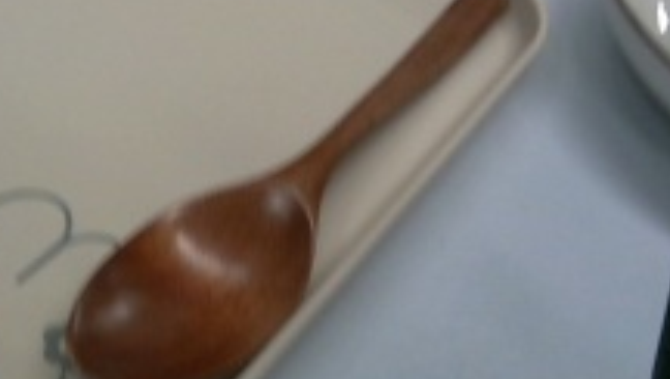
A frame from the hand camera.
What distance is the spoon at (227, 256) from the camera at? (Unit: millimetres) 153 millimetres
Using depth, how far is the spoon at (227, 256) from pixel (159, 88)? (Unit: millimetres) 74 millimetres
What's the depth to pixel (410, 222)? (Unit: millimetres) 186 millimetres
